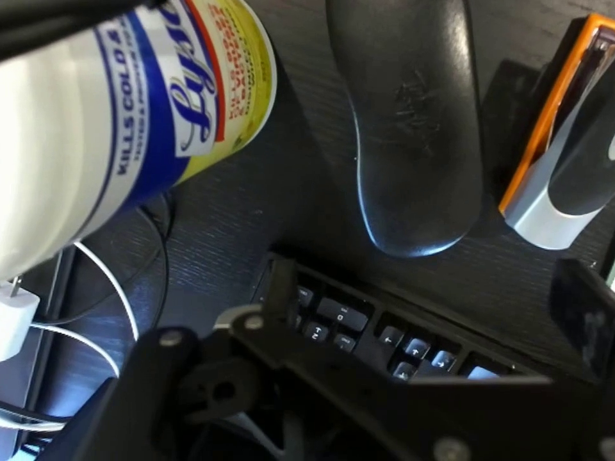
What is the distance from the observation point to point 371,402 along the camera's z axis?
8.2 cm

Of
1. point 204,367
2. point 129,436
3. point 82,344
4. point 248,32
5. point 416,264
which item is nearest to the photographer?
point 129,436

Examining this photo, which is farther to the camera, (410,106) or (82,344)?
(82,344)

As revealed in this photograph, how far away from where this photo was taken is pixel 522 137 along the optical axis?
10.86 inches

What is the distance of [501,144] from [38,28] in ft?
0.820

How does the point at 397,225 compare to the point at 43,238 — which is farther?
the point at 397,225

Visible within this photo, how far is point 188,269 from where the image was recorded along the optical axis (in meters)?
0.343

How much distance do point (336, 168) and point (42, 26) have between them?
214 millimetres

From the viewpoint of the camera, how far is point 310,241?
0.321 meters

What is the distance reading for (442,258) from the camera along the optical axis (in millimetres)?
310

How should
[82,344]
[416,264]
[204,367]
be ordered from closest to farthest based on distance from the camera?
1. [204,367]
2. [416,264]
3. [82,344]

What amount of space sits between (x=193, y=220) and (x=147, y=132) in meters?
0.194

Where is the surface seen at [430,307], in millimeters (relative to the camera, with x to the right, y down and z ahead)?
(86, 53, 321)

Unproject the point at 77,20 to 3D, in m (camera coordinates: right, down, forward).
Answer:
(-0.050, -0.046, 0.107)

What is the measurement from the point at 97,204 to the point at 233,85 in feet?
0.309

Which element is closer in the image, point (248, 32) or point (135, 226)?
point (248, 32)

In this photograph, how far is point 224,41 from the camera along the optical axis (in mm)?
199

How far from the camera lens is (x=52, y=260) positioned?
1.119 ft

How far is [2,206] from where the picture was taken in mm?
106

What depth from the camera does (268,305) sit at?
12.9cm

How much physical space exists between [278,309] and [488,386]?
0.185 ft

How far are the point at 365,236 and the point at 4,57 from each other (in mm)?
242

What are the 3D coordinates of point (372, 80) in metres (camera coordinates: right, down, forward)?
(0.034, -0.077, 0.240)
